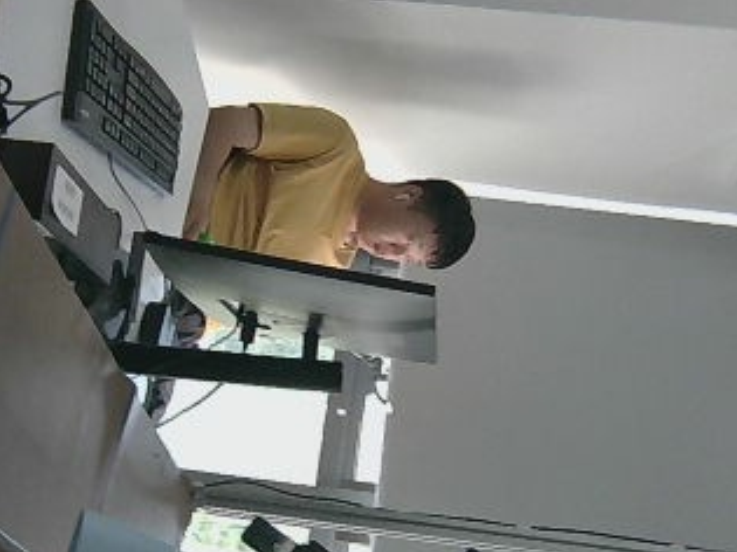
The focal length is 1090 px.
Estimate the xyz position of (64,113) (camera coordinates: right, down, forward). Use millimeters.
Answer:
(-390, -208, 1391)

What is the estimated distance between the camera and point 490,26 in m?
2.581

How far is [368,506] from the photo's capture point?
157.5cm

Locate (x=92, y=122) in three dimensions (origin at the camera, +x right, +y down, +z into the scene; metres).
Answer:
(-0.366, -0.203, 1.440)

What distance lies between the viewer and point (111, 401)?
1.144 meters

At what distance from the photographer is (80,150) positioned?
1413 mm

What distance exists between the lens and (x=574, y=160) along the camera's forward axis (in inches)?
117.89

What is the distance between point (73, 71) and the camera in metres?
1.378

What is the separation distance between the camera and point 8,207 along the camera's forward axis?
2.886 feet

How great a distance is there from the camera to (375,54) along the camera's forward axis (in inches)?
108.95

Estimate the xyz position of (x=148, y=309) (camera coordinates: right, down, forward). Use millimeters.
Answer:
(-287, 44, 1408)

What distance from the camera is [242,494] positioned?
5.176ft

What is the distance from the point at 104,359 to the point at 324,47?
1796 mm

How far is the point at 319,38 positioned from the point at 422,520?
1.537 metres
